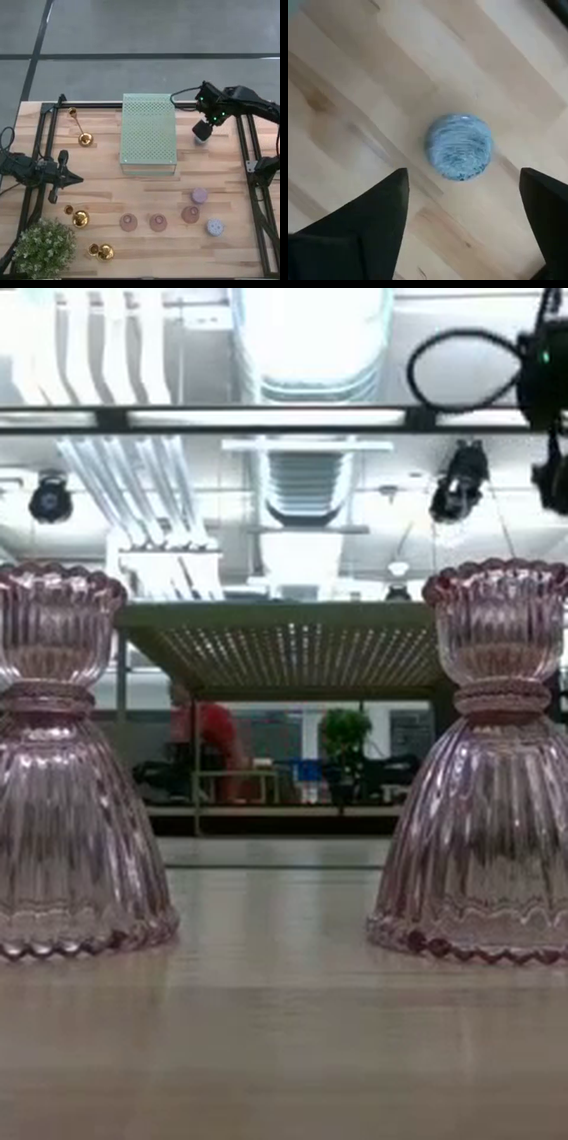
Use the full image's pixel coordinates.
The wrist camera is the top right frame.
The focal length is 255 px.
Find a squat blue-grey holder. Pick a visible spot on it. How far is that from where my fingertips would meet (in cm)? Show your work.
Where the fingertips would meet: pixel (470, 181), depth ≈ 10.9 cm
Squat blue-grey holder: pixel (459, 146), depth ≈ 23.7 cm
Forward = object depth - fingertip depth = 23.7 - 10.9 = 12.8 cm
Right of the fingertips ≈ 0.3 cm
Down from the fingertips ≈ -1.1 cm
Total distance = √(forward² + right² + down²) = √(12.8² + 0.3² + (-1.1)²) = 12.9 cm
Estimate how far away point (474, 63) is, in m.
0.264
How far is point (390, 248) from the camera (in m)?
0.080
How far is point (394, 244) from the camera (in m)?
0.085
